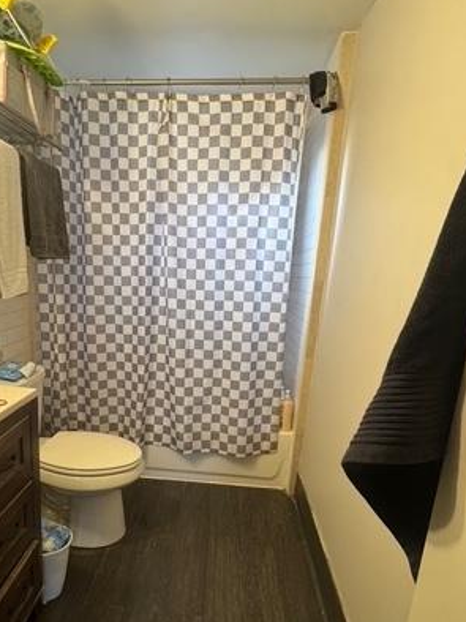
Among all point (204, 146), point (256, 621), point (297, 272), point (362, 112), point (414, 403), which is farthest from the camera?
point (297, 272)

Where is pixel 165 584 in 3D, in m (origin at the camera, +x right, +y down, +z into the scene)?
(-0.28, 1.11, 1.48)

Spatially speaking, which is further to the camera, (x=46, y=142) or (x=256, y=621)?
(x=46, y=142)

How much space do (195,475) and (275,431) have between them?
557mm

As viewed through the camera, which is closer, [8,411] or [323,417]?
[8,411]

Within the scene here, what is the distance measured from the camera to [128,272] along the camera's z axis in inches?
82.8

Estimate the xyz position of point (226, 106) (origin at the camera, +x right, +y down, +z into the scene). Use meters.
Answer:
(-0.05, -0.94, 2.04)

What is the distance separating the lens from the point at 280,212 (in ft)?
6.78

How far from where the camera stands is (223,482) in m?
2.28

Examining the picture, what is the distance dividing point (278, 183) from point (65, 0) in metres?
1.12

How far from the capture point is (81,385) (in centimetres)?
215

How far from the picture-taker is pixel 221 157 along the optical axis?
2.07 metres

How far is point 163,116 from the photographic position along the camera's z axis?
6.68 feet

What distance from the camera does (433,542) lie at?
1.76 feet

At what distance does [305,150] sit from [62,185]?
55.2 inches

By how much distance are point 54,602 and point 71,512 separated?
1.27ft

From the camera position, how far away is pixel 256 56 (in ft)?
6.97

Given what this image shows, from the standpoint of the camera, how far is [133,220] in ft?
6.83

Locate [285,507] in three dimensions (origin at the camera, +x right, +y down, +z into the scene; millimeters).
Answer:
(279, 1084, 2108)

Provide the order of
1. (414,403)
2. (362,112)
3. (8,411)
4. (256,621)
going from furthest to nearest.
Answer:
1. (362,112)
2. (256,621)
3. (8,411)
4. (414,403)

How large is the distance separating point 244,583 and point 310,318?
49.1 inches

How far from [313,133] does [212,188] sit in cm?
74

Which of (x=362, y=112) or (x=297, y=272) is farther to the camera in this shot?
(x=297, y=272)
